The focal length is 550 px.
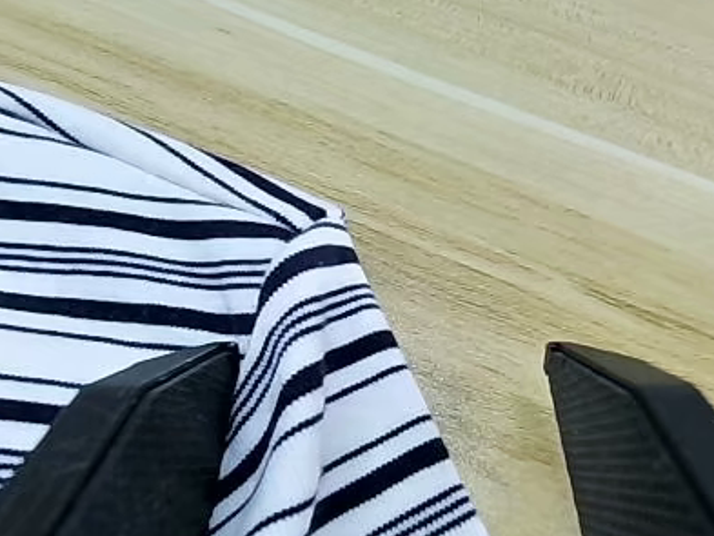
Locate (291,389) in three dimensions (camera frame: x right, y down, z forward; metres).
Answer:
(-0.011, 0.020, 0.091)

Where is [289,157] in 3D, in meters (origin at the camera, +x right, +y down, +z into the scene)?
(-0.015, -0.025, 0.131)

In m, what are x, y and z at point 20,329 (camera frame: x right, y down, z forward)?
(-0.057, 0.011, 0.099)

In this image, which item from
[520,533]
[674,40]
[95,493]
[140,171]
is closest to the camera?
[95,493]

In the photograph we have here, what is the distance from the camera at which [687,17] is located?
0.594 feet

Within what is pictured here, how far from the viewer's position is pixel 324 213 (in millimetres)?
121

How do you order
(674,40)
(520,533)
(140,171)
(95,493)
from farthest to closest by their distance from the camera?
1. (674,40)
2. (140,171)
3. (520,533)
4. (95,493)

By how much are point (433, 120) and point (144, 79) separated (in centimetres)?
7.0

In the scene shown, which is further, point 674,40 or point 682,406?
point 674,40

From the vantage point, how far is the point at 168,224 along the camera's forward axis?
0.114m

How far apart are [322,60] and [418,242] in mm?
63

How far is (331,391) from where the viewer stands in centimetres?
9.3

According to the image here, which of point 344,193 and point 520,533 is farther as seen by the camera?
point 344,193

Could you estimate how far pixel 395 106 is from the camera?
0.477 ft

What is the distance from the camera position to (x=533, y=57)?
0.532 ft

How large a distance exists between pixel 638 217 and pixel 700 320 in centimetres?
2.9

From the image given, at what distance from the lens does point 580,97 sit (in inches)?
6.09

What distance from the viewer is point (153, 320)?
0.102m

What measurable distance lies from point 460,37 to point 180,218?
99 mm

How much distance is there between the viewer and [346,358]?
0.321 ft

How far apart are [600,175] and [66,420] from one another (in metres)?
0.126

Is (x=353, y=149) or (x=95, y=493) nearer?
(x=95, y=493)

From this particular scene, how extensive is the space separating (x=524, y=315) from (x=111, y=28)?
0.414 ft
